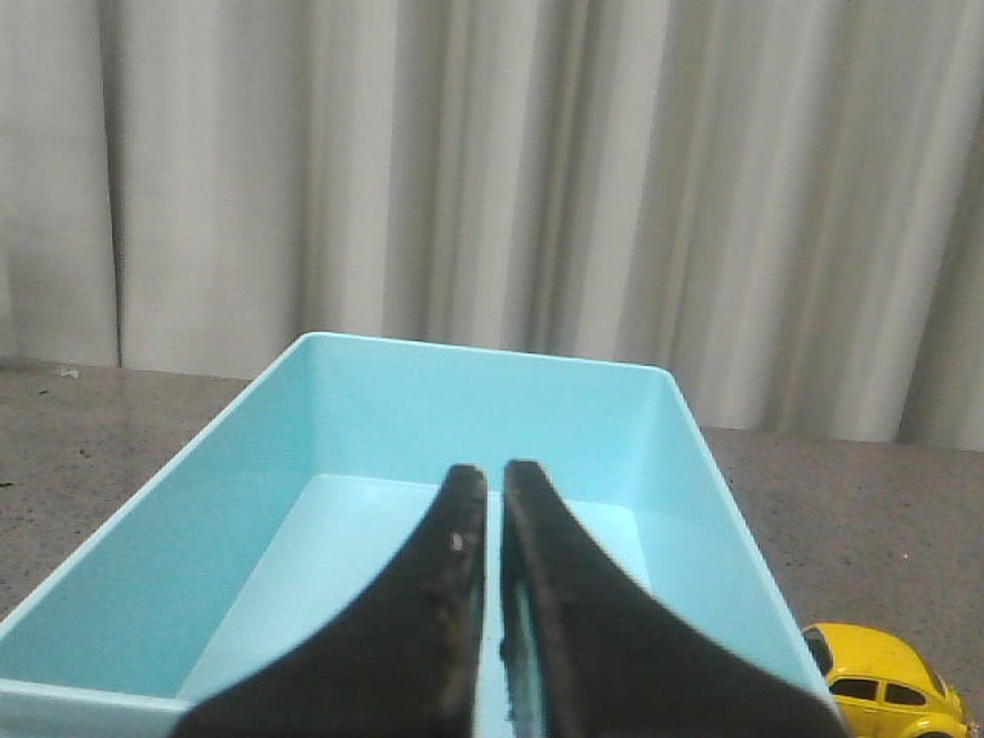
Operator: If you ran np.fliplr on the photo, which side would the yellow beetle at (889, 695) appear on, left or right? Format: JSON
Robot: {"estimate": "left"}
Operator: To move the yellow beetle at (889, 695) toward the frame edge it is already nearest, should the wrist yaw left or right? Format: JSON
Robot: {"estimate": "left"}
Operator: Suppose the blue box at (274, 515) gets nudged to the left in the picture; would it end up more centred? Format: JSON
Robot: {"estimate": "no"}
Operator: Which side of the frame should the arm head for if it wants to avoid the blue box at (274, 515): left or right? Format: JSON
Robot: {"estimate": "right"}
